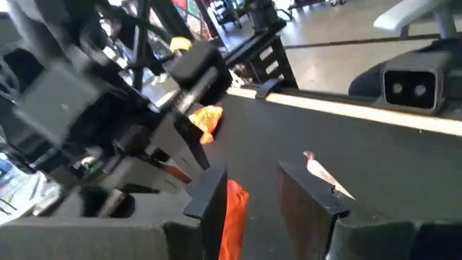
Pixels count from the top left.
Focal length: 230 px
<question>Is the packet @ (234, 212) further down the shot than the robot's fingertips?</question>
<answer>Yes.</answer>
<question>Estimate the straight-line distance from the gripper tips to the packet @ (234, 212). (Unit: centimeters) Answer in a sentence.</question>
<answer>Right now, the packet @ (234, 212) is 4.3 cm from the gripper tips.</answer>
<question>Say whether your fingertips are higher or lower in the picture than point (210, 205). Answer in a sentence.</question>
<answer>In the picture, the fingertips appear higher than point (210, 205).</answer>
